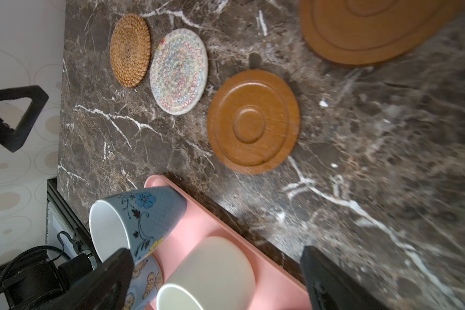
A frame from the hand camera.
Aligning the claw with the brown disc located at x=253, y=122 in the end effector's frame takes 4 centimetres to the right and 3 centimetres up.
The remaining forward travel before the fingers are even with the brown disc located at x=253, y=122 is 13 centimetres.
